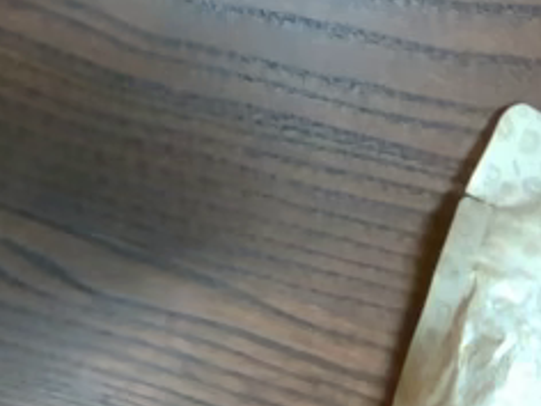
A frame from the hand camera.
Along the viewing direction, how far away is the point at (x=122, y=90)? Use inches. Answer in JSON. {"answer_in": 6.8}
Compute the depth of the point at (x=466, y=271) in camera coordinates. Use inches. Answer in JSON. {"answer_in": 7.6}
Need depth of the point at (x=1, y=219) from the camera. Use inches. Answer in JSON. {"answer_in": 6.9}
depth of the point at (x=432, y=345)
Use inches. Answer in JSON. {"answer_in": 7.9}
Camera distance of the point at (x=76, y=168)? Use inches. Answer in JSON. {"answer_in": 6.9}
